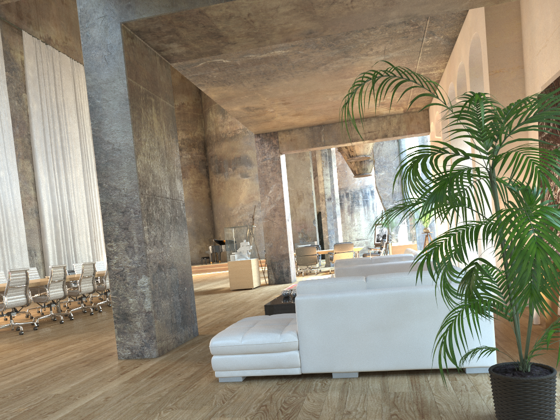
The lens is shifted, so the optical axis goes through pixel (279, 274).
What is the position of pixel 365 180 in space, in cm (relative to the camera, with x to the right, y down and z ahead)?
(445, -490, 2497)

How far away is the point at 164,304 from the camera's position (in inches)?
198

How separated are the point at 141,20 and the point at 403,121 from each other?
819cm

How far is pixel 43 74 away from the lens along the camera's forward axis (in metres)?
16.3

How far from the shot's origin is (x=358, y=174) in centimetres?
2073

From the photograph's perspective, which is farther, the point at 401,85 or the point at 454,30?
the point at 401,85

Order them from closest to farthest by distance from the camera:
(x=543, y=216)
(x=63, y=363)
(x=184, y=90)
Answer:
(x=543, y=216) < (x=63, y=363) < (x=184, y=90)

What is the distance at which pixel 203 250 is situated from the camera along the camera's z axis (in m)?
27.8

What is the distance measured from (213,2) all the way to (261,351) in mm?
3218

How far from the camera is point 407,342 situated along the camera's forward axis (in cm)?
337

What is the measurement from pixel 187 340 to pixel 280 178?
7.42m

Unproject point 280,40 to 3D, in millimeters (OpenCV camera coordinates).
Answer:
(3, -2600, 5321)

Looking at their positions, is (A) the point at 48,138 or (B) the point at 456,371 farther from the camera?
(A) the point at 48,138

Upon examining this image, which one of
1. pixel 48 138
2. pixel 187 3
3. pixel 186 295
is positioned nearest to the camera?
pixel 187 3

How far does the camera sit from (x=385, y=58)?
780 centimetres

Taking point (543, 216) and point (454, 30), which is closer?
point (543, 216)

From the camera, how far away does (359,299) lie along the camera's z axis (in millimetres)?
3414

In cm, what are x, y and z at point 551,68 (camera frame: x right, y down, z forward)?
(266, -202, 471)

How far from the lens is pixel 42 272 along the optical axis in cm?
1577

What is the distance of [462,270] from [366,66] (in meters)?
6.72

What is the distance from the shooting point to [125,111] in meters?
4.67

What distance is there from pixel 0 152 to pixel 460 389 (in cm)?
1519

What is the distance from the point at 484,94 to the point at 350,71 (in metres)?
7.01
